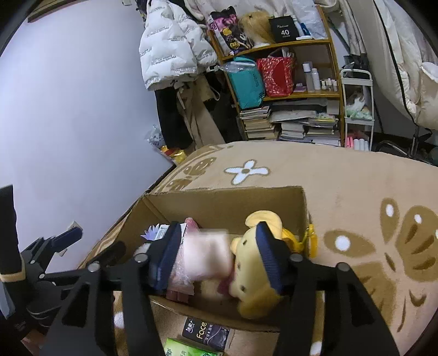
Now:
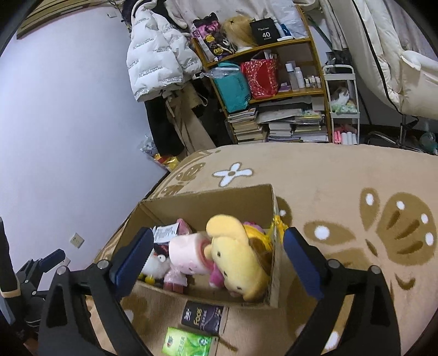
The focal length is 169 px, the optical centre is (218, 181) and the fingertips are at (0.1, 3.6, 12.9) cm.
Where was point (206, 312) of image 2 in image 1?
[212, 326]
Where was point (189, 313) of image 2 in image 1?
[191, 325]
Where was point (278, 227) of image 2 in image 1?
[312, 238]
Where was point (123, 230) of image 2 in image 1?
[123, 224]
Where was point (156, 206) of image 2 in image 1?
[162, 201]
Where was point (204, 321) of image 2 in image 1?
[209, 336]
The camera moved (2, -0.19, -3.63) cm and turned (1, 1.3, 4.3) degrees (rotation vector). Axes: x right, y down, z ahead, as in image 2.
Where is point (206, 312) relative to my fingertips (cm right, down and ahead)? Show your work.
Same point in image 1: (212, 326)
Lens distortion: too large to triangulate
Depth by eye ~ 19.0 cm
Right of the camera ~ -1.7 cm
Down from the camera ~ 18.9 cm
Offset = (right, down, depth) - fingertips = (-1.7, 18.9, 19.0) - (0.1, 3.6, 12.9) = (-1.8, 15.3, 6.1) cm
Between the fingers? no
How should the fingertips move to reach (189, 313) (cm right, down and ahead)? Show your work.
Same point in image 1: (191, 325)
Lens distortion: too large to triangulate
Depth by eye ~ 19.6 cm
Right of the camera ~ -4.5 cm
Down from the camera ~ 20.1 cm
Offset = (right, down, depth) - fingertips = (-4.5, 20.1, 19.6) - (0.1, 3.6, 12.9) = (-4.6, 16.5, 6.7) cm
Between the fingers? no
